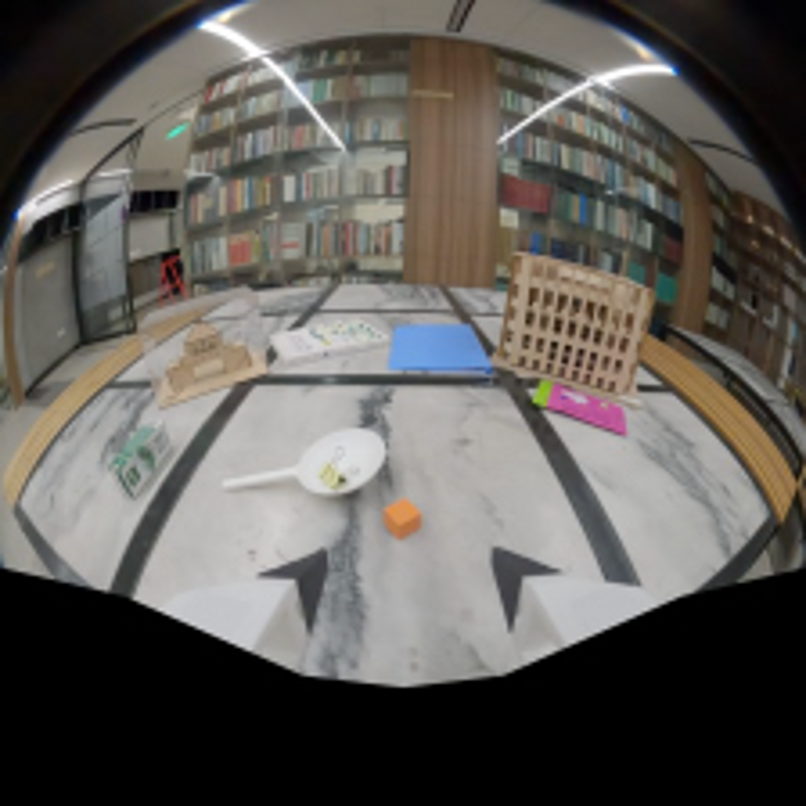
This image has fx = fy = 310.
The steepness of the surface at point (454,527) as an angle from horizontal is 0°.
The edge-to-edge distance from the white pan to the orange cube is 5.1 centimeters.
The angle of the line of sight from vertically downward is 59°.
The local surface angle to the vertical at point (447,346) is 89°.
